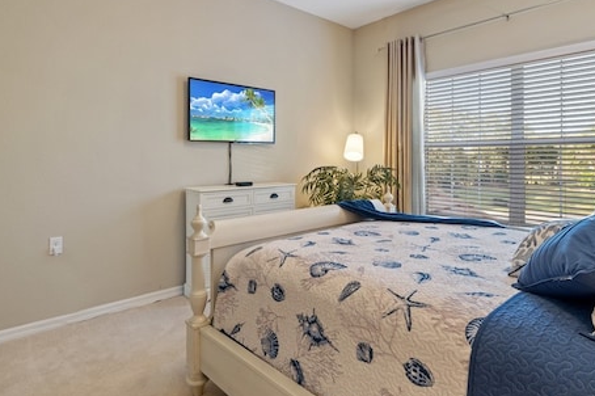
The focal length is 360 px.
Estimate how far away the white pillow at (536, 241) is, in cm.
130.2
